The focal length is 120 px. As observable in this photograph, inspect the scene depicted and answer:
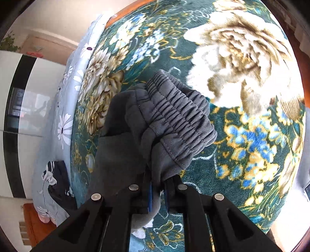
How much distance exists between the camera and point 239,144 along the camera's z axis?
0.414 feet

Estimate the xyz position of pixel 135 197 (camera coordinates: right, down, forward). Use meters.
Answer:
(-0.013, 0.045, 0.067)

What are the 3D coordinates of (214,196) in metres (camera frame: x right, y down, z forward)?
(0.038, 0.044, 0.060)

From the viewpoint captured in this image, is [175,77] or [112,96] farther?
[112,96]

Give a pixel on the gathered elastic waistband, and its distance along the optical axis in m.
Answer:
[179, 120], 0.093 m

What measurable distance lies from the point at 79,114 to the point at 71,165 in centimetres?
25.5

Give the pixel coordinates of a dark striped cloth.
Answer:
(59, 186)

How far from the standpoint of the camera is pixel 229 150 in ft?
0.434

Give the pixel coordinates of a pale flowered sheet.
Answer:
(65, 124)

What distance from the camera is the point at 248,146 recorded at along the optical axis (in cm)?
11.8

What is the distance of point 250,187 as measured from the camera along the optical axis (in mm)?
104

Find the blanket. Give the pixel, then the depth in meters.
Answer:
(254, 135), 0.116 meters

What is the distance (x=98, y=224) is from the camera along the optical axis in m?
0.042

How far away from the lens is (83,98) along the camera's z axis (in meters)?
0.443

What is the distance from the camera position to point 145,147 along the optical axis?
95mm

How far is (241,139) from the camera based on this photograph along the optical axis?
0.125 meters

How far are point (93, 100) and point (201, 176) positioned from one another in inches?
15.55

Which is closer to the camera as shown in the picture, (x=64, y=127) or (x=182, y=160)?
(x=182, y=160)

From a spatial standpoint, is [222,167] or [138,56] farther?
[138,56]

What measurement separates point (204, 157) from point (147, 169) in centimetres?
9.1

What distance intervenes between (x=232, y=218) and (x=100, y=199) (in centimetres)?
7.9
